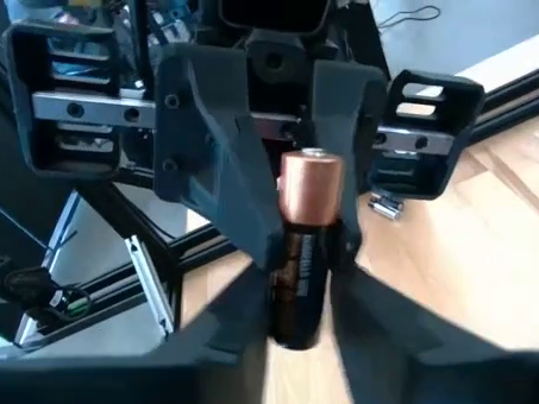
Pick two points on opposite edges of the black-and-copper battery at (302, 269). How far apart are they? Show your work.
Physical size ≈ 5.1 cm
Opposite edges: (295, 349), (313, 149)
Apparent size = √((313 − 295)² + (349 − 149)²) = 201 px
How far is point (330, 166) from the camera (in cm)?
8.9
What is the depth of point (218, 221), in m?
0.124
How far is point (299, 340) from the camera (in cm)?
9.9
